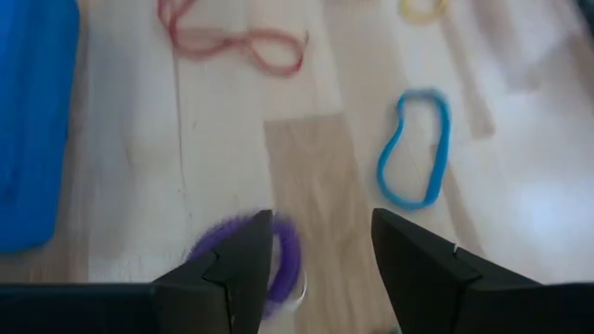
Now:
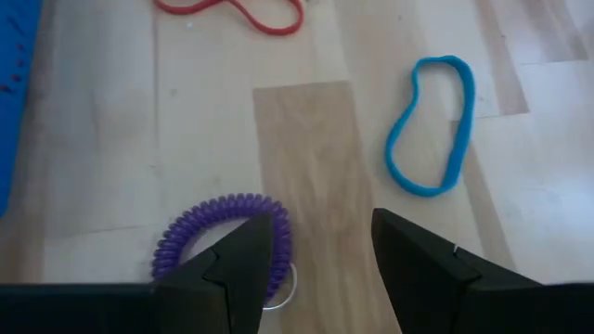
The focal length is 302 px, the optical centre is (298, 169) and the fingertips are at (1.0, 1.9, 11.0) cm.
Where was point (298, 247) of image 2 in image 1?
[306, 256]
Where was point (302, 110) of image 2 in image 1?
[306, 139]
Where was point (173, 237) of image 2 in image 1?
[198, 251]
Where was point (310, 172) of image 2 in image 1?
[314, 191]
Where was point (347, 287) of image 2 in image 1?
[351, 291]
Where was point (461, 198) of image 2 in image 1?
[442, 210]
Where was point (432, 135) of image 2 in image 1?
[415, 160]
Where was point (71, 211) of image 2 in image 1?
[110, 231]
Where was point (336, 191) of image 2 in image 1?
[337, 207]
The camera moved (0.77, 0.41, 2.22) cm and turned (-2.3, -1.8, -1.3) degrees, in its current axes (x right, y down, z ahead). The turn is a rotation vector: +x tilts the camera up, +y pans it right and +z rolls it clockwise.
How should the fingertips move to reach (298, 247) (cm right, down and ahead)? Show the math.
Match in image 1: (306, 256)
Lens distortion: small
With the camera's turn undone = (306, 256) rotated by (2.3, 1.8, 1.3) degrees = (314, 243)
Shift in x = 314 - 298 = 16 px
Pixels from centre = 314 - 298 = 16 px
Depth = (focal length × move right - pixels from centre × move ahead) / shift = (302 × 0.77 - 16 × 2.22) / 16 = (232.54 - 35.52) / 16 = 197.02 / 16 = 12.3 cm
Right of the camera = (x - centre x) × depth / focal length = (298 - 298) × 12.3 / 302 = 0.0 cm
Down from the camera = (y - centre y) × depth / focal length = (247 - 169) × 12.3 / 302 = 3.2 cm
Offset = (right, down, depth) - fingertips = (0.0, 3.2, 12.3) - (1.0, 1.9, 11.0) = (-1.0, 1.3, 1.3) cm
If I closed now, would that point be between the fingertips? maybe
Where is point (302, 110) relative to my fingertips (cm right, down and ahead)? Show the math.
Match in image 1: (306, 139)
Lens distortion: small
With the camera's turn undone = (306, 139) rotated by (2.3, 1.8, 1.3) degrees = (316, 127)
Shift in y = 127 - 110 = 17 px
Pixels from centre = 127 - 169 = -42 px
Depth = (focal length × move down - pixels from centre × move ahead) / shift = (302 × 0.41 - (-42) × 2.22) / 17 = (123.82 - (-93.24)) / 17 = 217.06 / 17 = 12.8 cm
Right of the camera = (x - centre x) × depth / focal length = (302 - 298) × 12.8 / 302 = 0.2 cm
Down from the camera = (y - centre y) × depth / focal length = (110 - 169) × 12.8 / 302 = -2.5 cm
Offset = (right, down, depth) - fingertips = (0.2, -2.5, 12.8) - (1.0, 1.9, 11.0) = (-0.8, -4.4, 1.8) cm
If I closed now, would that point be between the fingertips? no
